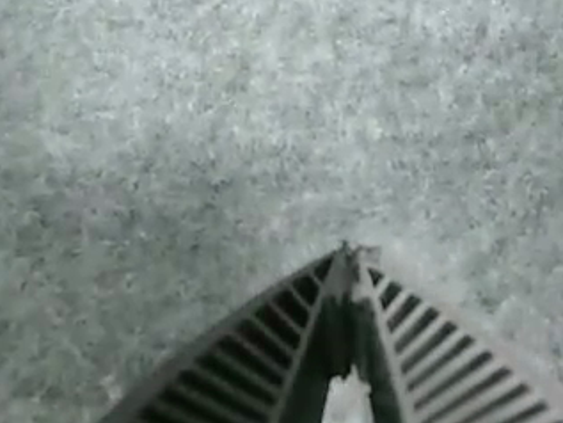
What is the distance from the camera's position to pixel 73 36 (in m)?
0.209

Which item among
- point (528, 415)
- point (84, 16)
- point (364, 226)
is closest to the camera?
point (528, 415)

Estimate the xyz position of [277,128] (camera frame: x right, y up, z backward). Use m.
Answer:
(-0.001, 0.020, -0.193)

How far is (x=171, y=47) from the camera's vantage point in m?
0.204

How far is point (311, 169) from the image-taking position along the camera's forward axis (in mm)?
188

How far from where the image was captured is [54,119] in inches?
8.01

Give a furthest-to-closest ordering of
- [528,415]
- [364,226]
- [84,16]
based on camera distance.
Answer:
[84,16] → [364,226] → [528,415]

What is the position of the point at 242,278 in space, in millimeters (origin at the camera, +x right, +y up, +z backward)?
(-9, -15, -184)

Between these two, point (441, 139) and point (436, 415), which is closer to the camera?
point (436, 415)

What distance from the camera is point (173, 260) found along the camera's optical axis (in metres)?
0.188

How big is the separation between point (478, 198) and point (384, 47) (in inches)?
1.77

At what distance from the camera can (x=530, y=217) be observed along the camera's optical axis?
176 mm

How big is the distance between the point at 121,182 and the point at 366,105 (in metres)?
0.061

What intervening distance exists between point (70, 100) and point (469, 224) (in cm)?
10.2

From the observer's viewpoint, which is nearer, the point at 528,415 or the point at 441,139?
the point at 528,415

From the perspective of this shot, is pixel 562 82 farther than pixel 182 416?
Yes

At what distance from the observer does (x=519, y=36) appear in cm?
18.9

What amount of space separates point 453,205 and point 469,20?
48 mm

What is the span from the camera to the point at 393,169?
185 mm

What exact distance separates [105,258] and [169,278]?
1.6cm

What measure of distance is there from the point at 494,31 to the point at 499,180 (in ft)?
0.128

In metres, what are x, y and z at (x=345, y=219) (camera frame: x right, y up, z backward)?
(0.015, -0.002, -0.183)

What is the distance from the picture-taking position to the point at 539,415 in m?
0.090
